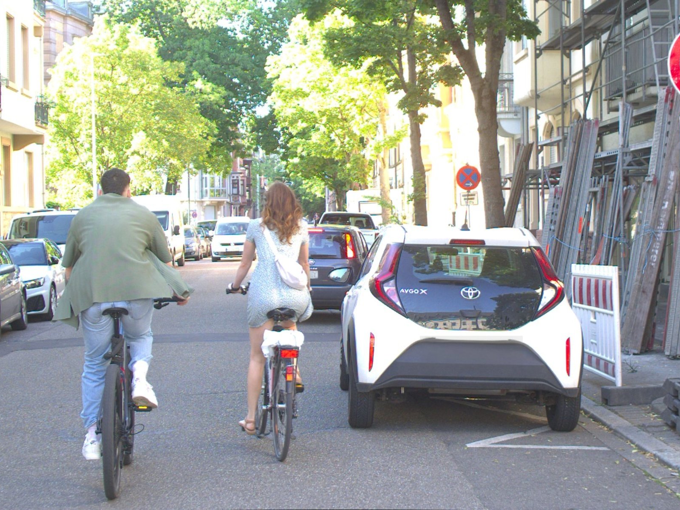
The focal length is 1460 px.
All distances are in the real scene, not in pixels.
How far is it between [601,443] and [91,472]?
4069 mm

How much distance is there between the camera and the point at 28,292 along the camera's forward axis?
864 inches

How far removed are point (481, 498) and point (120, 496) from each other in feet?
6.92

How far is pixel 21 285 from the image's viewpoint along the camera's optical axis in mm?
21304

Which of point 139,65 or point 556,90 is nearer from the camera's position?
point 556,90

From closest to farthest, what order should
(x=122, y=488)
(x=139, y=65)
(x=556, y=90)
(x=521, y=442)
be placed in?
(x=122, y=488)
(x=521, y=442)
(x=556, y=90)
(x=139, y=65)

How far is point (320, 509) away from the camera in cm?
807

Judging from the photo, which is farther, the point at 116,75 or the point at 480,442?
the point at 116,75

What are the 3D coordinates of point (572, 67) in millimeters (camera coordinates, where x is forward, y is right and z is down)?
(32905, 5247, -4210)

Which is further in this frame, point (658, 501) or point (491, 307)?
point (491, 307)

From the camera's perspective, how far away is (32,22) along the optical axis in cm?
4076

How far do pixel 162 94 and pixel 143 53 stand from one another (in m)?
2.10

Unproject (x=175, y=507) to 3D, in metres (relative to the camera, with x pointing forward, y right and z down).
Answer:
(8.15, -0.92, 1.40)

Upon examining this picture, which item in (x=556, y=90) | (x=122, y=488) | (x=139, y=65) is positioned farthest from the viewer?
(x=139, y=65)

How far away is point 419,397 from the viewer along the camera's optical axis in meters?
10.9

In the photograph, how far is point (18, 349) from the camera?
19177mm

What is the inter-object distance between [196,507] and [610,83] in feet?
68.2

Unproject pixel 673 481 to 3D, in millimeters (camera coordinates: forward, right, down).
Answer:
(8975, 2055, 1386)

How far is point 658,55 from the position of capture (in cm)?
2286

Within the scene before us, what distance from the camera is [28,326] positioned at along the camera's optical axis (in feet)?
74.2

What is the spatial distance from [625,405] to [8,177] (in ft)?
106

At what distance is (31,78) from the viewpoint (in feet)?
133

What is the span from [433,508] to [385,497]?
380 mm
